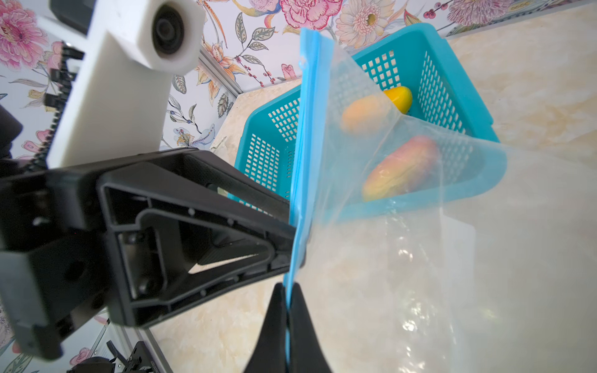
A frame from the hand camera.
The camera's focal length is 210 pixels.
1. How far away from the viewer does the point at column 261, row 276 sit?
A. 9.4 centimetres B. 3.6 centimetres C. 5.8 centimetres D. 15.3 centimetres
A. 9.4 centimetres
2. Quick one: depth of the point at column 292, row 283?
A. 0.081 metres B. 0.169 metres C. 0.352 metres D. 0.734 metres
A. 0.081 metres
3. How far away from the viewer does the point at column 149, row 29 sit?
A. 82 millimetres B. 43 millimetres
A. 82 millimetres
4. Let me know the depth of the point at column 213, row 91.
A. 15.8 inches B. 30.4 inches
B. 30.4 inches
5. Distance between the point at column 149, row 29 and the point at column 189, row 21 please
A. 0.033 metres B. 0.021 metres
B. 0.021 metres
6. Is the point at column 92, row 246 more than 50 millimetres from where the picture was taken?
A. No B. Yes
B. Yes
